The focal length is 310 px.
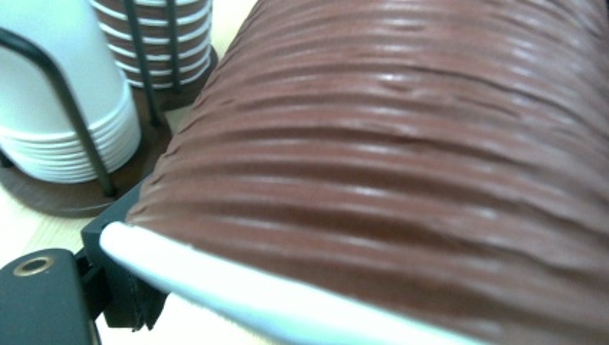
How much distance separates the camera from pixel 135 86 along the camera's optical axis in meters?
0.250

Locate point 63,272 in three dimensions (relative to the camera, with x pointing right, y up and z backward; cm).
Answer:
(-5.0, -2.1, -6.4)

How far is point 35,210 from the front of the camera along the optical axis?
194 mm

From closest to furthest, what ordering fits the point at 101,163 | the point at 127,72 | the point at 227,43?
the point at 101,163
the point at 127,72
the point at 227,43

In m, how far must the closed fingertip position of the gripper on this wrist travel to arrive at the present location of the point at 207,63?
0.213

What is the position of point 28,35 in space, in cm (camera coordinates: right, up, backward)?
(-11.4, 5.6, -12.7)

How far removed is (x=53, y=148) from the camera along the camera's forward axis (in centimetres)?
16.8

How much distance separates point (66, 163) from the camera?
0.592 ft

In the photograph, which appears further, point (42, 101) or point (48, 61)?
point (42, 101)

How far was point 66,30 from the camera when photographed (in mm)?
138

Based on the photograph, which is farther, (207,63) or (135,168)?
(207,63)

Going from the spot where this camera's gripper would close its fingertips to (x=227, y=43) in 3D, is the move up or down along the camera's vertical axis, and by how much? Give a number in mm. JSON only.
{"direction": "up", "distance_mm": 138}

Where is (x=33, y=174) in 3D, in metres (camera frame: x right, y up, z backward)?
(-0.165, -0.001, -0.189)

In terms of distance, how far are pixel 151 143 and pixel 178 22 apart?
87 mm

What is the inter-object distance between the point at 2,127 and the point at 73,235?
0.072 meters

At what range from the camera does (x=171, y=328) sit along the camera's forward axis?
0.583 feet

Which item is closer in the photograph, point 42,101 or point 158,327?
point 42,101

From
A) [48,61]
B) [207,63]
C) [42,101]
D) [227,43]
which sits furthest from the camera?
[227,43]

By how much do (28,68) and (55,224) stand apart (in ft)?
0.337

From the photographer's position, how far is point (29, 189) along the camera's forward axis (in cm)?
19.0

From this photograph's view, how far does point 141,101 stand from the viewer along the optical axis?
246 mm

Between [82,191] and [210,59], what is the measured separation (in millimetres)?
155

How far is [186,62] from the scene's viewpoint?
24.5cm

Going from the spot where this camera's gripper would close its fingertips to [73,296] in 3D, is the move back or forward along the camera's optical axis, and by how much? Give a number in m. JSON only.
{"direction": "back", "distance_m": 0.054}

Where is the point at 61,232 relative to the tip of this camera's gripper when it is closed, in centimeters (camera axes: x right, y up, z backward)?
(-16.0, -3.5, -8.0)

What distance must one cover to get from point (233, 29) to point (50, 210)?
0.252 meters

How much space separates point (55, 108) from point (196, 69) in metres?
0.124
